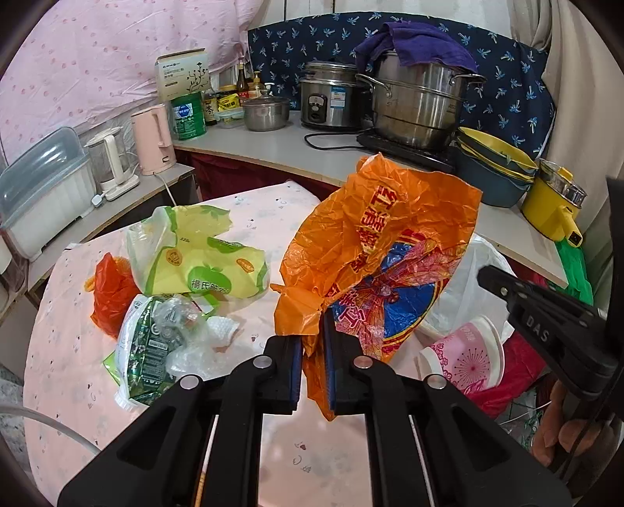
**Question:** what is distance of the point at [357, 440] to the camera
Use centimetres. Leave out the unit.
**Answer:** 17.7

**Question:** Give me the range from the camera to the point at [219, 150]. Use centimetres. Leave out the unit.
**Answer:** 65.0

**Question:** Are the camera and the point at [372, 271] separated by more than 8 cm?
**Answer:** yes

**Question:** What is the distance between the point at [204, 214] and the point at [372, 271], measured point to point in centimetres? Leave out the unit.
**Answer:** 22.1

**Question:** Please report the distance between the lens and the point at [458, 144]. Use centimetres. Leave out the unit.
**Answer:** 47.8

**Question:** 36 cm: is the point at [205, 328] farther than that from the camera?
**Answer:** no

